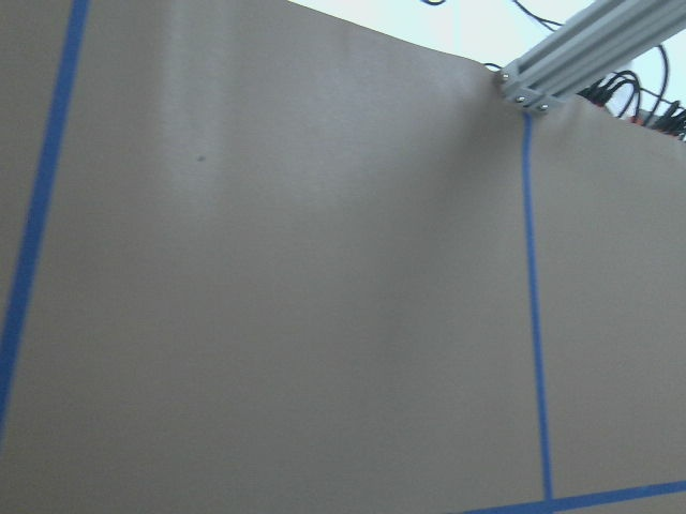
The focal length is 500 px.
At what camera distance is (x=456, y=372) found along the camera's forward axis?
15.28 inches

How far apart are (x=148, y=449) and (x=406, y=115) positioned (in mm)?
315

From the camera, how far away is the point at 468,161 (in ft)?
1.432

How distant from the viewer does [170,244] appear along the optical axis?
0.324 metres

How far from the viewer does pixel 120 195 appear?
12.51 inches

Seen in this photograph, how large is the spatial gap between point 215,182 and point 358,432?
20.0 centimetres

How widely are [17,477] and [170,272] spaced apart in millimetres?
138

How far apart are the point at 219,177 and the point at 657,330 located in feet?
1.439

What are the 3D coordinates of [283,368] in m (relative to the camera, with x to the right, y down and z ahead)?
(-0.040, 0.074, 0.336)

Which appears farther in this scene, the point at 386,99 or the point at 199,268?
the point at 386,99

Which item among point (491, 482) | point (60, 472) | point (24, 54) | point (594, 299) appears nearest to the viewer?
point (60, 472)

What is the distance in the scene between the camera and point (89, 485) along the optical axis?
0.916 ft

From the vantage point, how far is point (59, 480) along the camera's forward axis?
27.4cm

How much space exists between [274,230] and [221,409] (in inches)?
4.93

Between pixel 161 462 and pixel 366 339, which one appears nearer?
pixel 161 462

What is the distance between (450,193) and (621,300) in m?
0.207

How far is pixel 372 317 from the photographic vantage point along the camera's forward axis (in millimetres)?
370

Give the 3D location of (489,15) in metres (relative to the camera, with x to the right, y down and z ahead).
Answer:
(0.190, -0.316, 0.644)

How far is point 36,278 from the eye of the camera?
0.952ft

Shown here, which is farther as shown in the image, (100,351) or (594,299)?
(594,299)

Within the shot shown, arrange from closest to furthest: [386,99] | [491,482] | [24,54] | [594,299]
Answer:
1. [24,54]
2. [491,482]
3. [386,99]
4. [594,299]

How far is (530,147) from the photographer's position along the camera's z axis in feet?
1.540

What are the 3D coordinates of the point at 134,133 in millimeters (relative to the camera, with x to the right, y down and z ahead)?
(-138, -83, 329)
